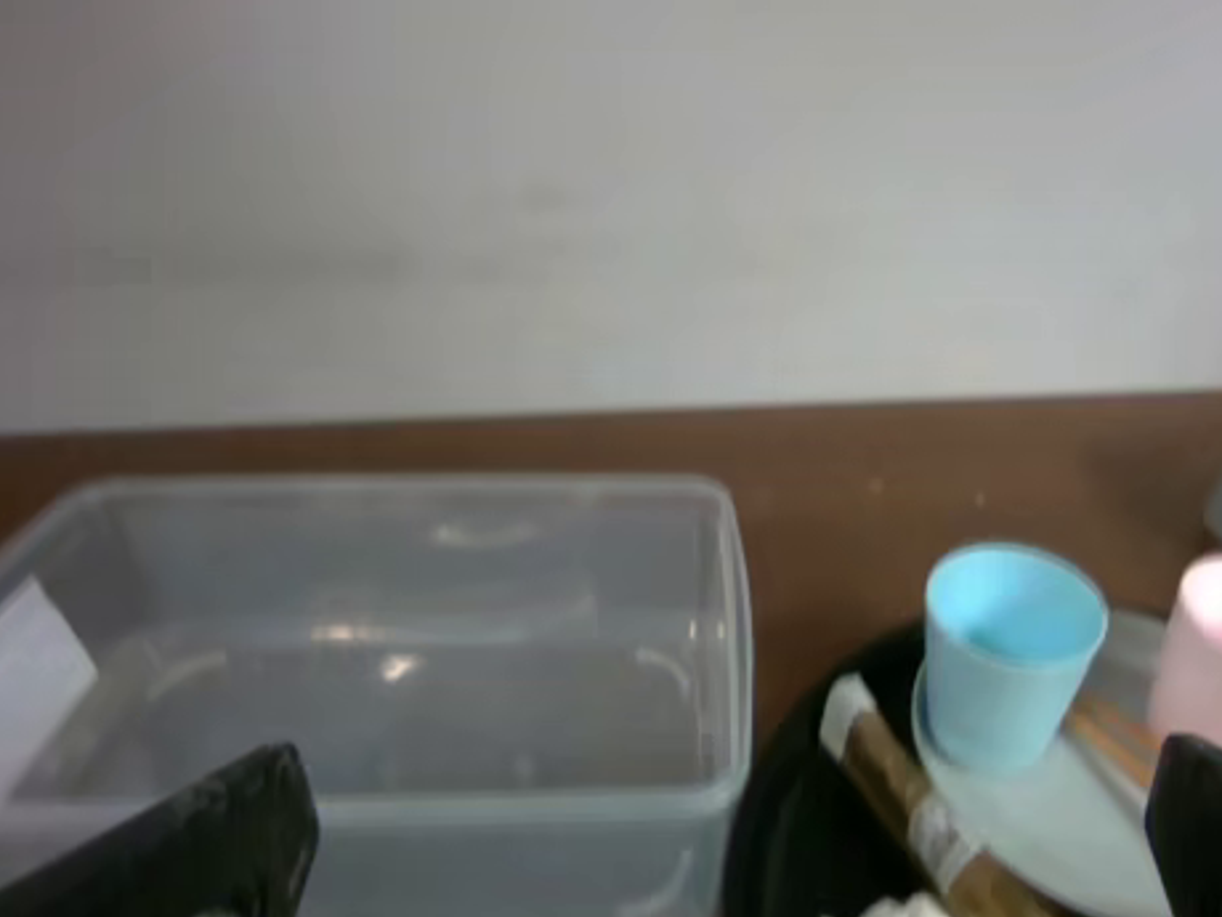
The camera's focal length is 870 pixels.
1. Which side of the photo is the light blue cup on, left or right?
right
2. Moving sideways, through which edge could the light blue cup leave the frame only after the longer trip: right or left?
left
